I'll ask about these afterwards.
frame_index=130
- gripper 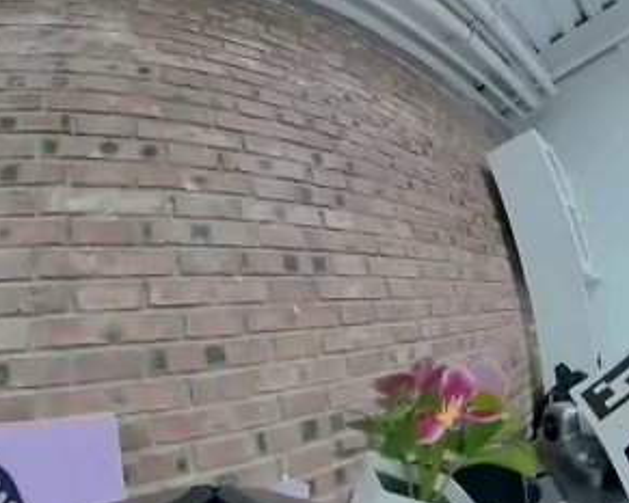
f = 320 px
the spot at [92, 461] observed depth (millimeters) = 295
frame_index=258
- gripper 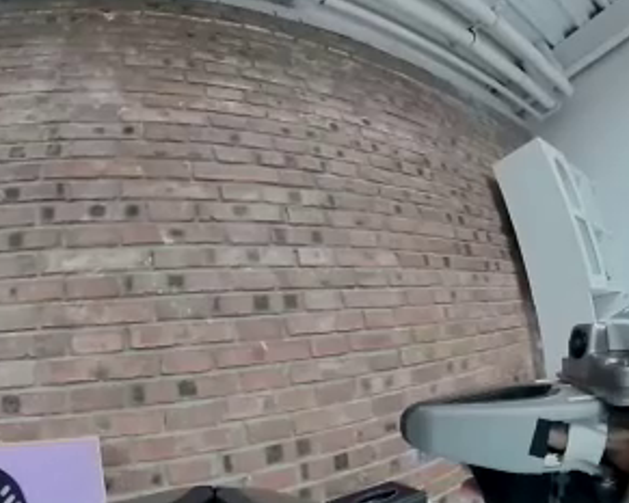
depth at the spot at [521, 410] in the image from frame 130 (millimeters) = 1269
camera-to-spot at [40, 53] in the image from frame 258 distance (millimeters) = 717
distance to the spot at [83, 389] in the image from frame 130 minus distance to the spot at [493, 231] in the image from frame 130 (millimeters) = -1163
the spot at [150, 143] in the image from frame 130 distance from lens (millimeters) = 616
